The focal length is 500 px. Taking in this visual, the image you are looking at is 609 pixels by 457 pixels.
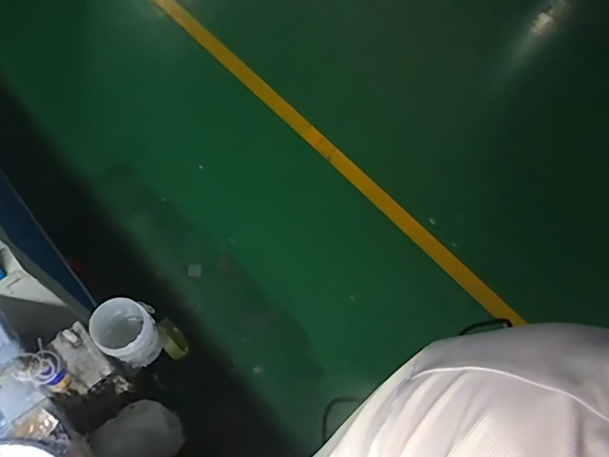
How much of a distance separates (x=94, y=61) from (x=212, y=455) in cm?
161.7

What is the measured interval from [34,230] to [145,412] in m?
0.580

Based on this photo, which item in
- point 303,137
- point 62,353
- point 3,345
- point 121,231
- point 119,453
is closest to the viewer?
point 3,345

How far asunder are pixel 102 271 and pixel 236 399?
1.993ft

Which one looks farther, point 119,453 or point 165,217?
point 165,217

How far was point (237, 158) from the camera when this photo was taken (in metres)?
1.785

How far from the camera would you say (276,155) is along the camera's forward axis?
1768 millimetres

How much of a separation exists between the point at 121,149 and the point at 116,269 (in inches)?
21.57

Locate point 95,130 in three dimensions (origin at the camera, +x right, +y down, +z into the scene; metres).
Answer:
(-0.775, -0.363, 1.840)

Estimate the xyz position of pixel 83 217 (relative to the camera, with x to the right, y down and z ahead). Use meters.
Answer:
(-0.718, -0.034, 1.614)

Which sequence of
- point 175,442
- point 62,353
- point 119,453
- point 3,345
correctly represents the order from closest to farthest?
point 3,345 < point 62,353 < point 119,453 < point 175,442

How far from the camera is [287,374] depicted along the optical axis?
1507 millimetres

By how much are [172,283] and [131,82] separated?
893mm

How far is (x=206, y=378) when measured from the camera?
4.228 feet

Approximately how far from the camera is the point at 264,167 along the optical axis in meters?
1.795

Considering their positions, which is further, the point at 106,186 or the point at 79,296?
the point at 106,186

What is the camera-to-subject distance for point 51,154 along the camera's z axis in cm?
162.4

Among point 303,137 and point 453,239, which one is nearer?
point 453,239

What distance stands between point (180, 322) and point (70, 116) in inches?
39.65

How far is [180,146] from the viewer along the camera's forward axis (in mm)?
1811

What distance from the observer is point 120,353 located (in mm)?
666

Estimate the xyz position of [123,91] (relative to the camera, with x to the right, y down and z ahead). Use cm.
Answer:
(-69.6, -52.6, 191.2)

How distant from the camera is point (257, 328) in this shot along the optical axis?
1561mm
